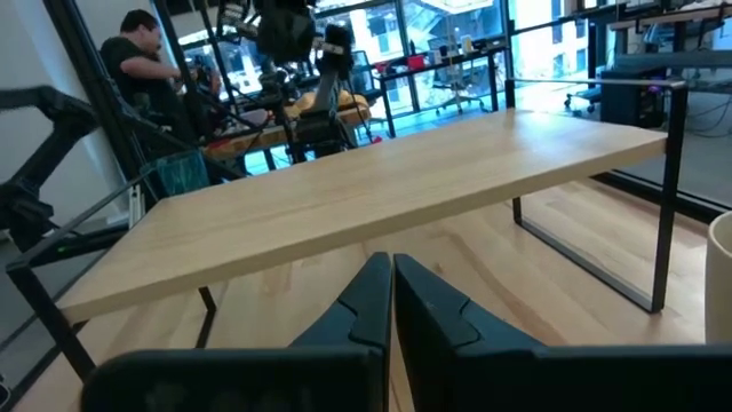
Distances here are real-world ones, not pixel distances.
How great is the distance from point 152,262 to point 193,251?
0.086 feet

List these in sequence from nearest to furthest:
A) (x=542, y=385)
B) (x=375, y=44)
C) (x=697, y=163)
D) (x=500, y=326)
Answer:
(x=542, y=385) < (x=500, y=326) < (x=697, y=163) < (x=375, y=44)

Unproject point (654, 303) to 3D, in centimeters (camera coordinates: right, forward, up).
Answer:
(23.2, 29.5, -7.7)

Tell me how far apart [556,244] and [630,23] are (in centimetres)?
380.9

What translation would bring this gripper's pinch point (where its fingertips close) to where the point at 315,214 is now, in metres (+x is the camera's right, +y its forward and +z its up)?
(-0.043, 0.143, 0.013)

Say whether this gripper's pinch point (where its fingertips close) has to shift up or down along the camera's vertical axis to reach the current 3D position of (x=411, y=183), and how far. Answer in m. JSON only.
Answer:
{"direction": "up", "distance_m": 0.035}

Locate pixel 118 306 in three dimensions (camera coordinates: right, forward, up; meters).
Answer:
(-0.138, 0.208, -0.056)

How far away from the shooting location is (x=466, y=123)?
0.397 meters

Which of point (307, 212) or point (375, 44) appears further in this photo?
point (375, 44)

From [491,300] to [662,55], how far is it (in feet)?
12.513

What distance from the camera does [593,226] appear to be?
0.428 m

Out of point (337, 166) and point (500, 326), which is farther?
point (337, 166)

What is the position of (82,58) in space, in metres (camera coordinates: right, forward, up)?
(-0.461, 0.609, 0.243)

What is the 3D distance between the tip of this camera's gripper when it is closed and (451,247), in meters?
0.358

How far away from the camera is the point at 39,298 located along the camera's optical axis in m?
0.191

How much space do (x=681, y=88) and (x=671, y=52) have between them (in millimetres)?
4036

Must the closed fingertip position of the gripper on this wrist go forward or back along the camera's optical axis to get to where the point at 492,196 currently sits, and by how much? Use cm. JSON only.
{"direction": "forward", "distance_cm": 12.1}

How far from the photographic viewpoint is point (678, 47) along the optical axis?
10.402 ft

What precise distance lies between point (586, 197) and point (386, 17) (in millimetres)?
4121

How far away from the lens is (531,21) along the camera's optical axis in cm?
417.6

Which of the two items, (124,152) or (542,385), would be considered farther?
(124,152)

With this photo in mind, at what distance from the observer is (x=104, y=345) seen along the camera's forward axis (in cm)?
42.2

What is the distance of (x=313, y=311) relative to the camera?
0.395 m

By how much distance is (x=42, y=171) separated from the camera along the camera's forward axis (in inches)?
27.93

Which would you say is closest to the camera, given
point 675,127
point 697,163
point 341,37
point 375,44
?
point 675,127

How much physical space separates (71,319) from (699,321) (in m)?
0.421

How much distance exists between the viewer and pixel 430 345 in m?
0.073
